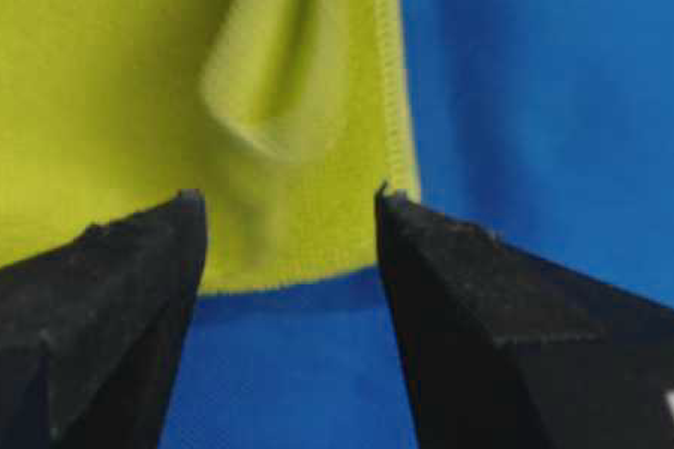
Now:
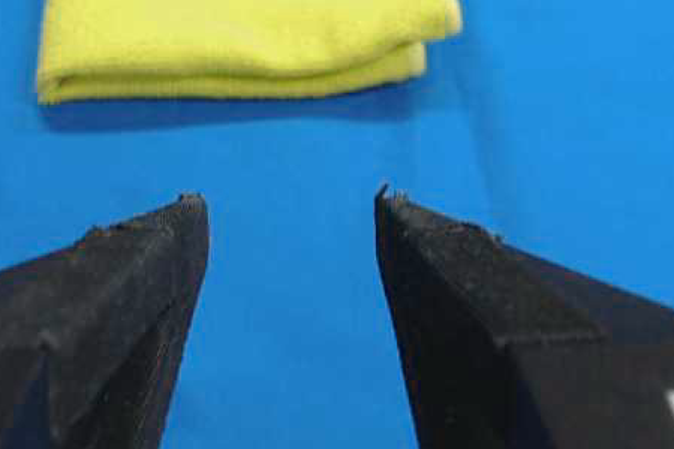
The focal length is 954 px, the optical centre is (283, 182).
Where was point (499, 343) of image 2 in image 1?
on the gripper
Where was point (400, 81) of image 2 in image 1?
hidden
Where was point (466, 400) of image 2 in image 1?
on the gripper
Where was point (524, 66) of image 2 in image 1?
[600, 206]
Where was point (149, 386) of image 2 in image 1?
on the gripper
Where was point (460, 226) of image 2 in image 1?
on the gripper
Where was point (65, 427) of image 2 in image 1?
on the gripper
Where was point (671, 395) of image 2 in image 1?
on the gripper
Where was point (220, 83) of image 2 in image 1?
hidden
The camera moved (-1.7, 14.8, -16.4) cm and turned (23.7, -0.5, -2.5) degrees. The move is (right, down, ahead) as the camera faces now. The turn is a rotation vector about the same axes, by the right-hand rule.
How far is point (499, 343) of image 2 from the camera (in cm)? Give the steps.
In image 1: it moves with the camera, so can't triangulate
Depth by eye ≈ 9.5 cm
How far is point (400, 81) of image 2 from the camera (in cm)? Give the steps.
In image 1: hidden, so can't triangulate
Depth by eye ≈ 37.1 cm
